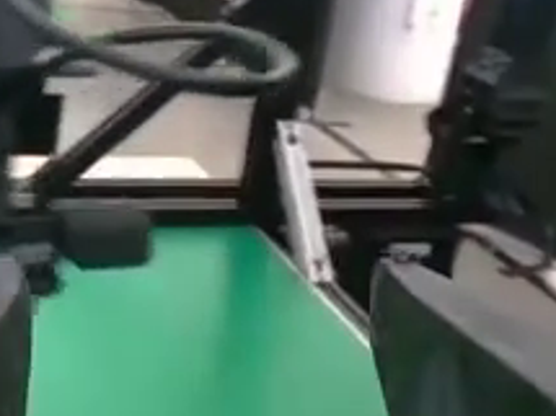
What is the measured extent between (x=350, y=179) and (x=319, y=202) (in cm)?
8.7

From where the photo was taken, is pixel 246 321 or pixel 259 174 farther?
pixel 259 174

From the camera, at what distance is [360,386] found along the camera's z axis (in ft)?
1.92

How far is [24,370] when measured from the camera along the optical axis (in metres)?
0.10

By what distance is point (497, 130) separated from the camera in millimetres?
880

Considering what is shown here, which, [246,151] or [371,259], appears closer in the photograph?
[246,151]

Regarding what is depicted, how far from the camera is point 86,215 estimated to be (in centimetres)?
34.5

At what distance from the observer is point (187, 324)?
612 millimetres

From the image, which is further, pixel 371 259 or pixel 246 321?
pixel 371 259

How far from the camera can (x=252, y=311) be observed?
64.9 centimetres

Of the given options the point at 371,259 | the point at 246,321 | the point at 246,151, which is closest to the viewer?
the point at 246,321

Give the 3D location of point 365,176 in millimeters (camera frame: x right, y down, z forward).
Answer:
(90, -35, 932)

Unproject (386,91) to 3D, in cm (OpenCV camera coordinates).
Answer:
(55.1, -61.7, 454.1)

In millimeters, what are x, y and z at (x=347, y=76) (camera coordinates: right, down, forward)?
(357, -711, 4590)

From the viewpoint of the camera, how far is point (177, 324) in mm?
608

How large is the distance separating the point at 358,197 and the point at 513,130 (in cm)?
16.8

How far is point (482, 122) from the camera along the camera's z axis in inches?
34.40

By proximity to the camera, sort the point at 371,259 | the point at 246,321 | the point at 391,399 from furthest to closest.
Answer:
the point at 371,259, the point at 246,321, the point at 391,399

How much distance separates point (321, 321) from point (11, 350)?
57.3 centimetres

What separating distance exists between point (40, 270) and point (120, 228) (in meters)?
0.04

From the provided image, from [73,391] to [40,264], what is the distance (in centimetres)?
19.0

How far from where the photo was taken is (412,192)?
3.018ft

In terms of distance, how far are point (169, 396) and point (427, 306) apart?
1.483ft
